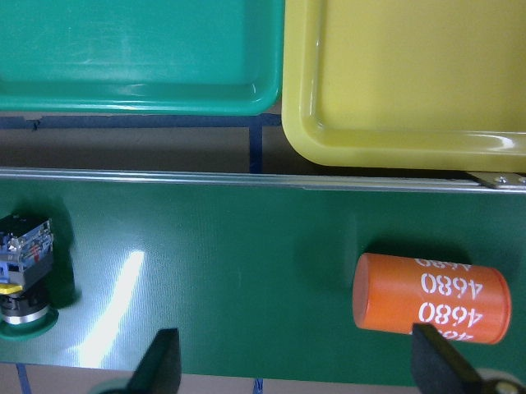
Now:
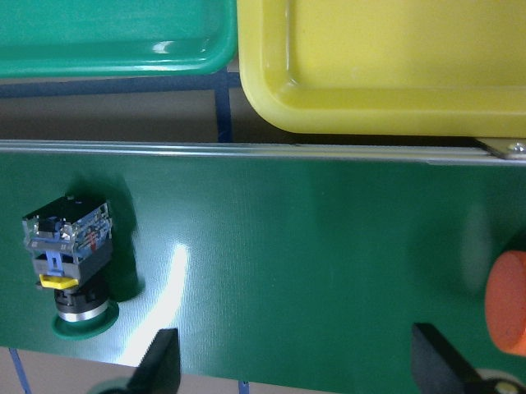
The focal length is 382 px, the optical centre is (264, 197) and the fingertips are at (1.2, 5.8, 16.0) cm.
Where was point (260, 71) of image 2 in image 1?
[298, 114]
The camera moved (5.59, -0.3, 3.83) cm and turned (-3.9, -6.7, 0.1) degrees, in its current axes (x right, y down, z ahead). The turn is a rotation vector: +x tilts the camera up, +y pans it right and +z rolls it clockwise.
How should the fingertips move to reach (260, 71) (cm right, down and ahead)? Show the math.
Match in image 1: (298, 114)
Lens distortion: small
Corrected for the turn = (298, 114) rotated by (3.9, 6.7, -0.1) degrees = (345, 84)
Disparity in x = 345 - 260 = 85 px
Pixels from centre = 345 - 264 = 81 px
Depth = (focal length × move right - pixels from centre × move ahead) / disparity = (382 × 5.59 - 81 × 3.83) / 85 = (2135.38 - 310.23) / 85 = 1825.15 / 85 = 21.5 cm
Right of the camera = (x - centre x) × depth / focal length = (260 - 264) × 21.5 / 382 = -0.2 cm
Down from the camera = (y - centre y) × depth / focal length = (71 - 197) × 21.5 / 382 = -7.1 cm
From the fingertips = (right, down, depth) - fingertips = (-0.2, -7.1, 21.5) - (1.2, 5.8, 16.0) = (-1.4, -12.9, 5.5) cm
Would closing now pinch that exact spot? no
